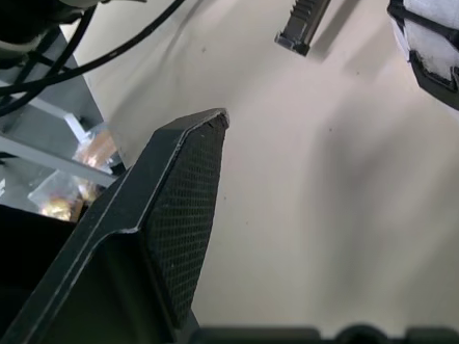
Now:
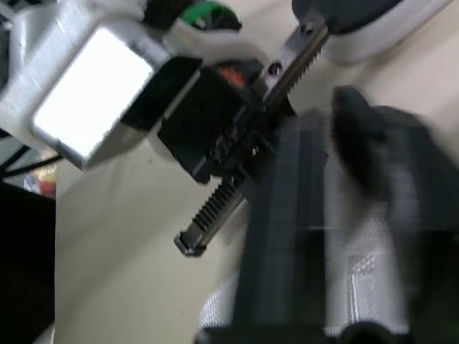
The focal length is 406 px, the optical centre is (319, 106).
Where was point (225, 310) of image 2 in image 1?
on the gripper
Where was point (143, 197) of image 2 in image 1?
[212, 72]
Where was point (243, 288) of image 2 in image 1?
on the gripper
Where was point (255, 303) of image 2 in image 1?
on the gripper
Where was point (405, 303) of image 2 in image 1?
on the gripper
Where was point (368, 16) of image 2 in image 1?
out of view
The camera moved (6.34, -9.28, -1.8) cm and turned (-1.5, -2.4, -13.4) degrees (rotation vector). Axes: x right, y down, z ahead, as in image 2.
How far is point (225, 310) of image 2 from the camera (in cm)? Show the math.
Same point in image 1: it moves with the camera, so can't triangulate
Depth ≈ 6.5 cm
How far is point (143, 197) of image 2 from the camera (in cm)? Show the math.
Same point in image 1: (212, 72)
Lens distortion: small
Corrected for the turn = (212, 72) rotated by (1.5, 2.4, 13.4) degrees = (241, 40)
Disparity in y = 40 - 197 = -157 px
Pixels from centre = 40 - 106 = -66 px
Depth = (focal length * move down - pixels from centre * move ahead) / disparity = (406 * (-9.28) - (-66) * (-1.8)) / (-157) = (-3767.68 - 118.8) / (-157) = -3886.48 / (-157) = 24.8 cm
